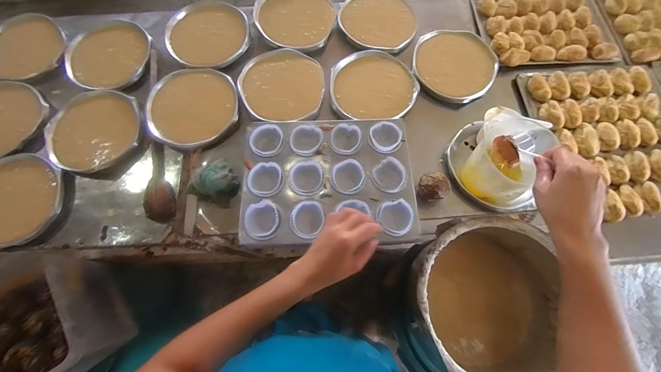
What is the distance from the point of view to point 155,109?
2.073ft

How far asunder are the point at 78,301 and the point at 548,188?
3.075ft

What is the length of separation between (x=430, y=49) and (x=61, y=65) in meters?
0.906

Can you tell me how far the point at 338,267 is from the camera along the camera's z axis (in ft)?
1.334

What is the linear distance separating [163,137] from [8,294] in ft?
2.071

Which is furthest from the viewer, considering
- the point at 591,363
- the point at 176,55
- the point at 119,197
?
the point at 176,55

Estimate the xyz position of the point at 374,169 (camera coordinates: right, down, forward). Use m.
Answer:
(0.089, -0.034, 0.567)

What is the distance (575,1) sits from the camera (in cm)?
75.0

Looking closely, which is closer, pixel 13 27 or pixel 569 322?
pixel 569 322

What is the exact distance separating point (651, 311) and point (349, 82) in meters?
1.877

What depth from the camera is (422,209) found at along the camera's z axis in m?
0.607

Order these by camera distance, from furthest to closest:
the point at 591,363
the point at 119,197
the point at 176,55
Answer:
1. the point at 176,55
2. the point at 119,197
3. the point at 591,363

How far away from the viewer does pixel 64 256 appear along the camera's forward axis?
766 millimetres

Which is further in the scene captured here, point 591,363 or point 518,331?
point 518,331

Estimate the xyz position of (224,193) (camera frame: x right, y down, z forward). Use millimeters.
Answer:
(-215, 15, 574)

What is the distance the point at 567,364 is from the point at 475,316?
45.3 centimetres

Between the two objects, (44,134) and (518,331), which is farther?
(518,331)

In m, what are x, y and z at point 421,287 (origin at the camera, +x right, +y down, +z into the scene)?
(0.186, 0.207, 0.575)

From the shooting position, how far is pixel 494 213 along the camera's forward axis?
1.928 ft

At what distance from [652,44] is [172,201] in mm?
1195

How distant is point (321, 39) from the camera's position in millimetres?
709

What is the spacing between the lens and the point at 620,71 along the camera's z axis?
67.9 centimetres

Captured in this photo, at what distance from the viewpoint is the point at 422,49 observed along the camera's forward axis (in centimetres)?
69.7
